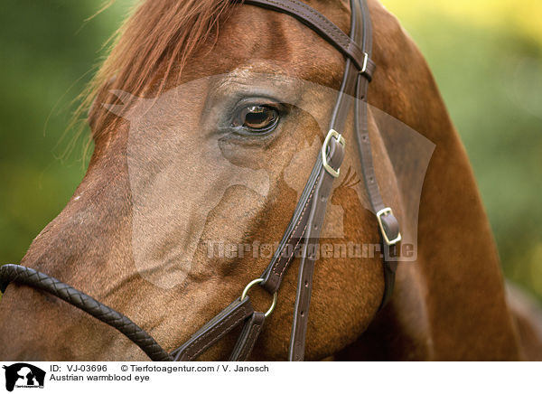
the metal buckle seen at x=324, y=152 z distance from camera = 21 in
